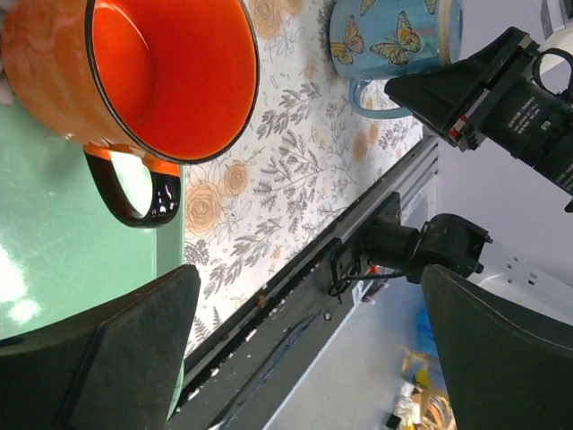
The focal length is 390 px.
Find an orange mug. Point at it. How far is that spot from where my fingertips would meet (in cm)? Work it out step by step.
Where the fingertips would meet: pixel (312, 267), depth ≈ 14.9 cm
Orange mug: pixel (132, 71), depth ≈ 22.3 cm
Ahead = object depth - fingertip depth = 22.3 - 14.9 = 7.4 cm
Right of the fingertips ≈ -10.6 cm
Down from the fingertips ≈ -10.5 cm
Total distance = √(ahead² + right² + down²) = √(7.4² + (-10.6)² + (-10.5)²) = 16.7 cm
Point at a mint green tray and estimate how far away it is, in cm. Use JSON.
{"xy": [40, 255], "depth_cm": 20.5}
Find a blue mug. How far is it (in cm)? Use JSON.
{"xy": [393, 36], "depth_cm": 35.4}
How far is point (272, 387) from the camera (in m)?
0.414
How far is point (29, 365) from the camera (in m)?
0.061
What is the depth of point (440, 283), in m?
0.129
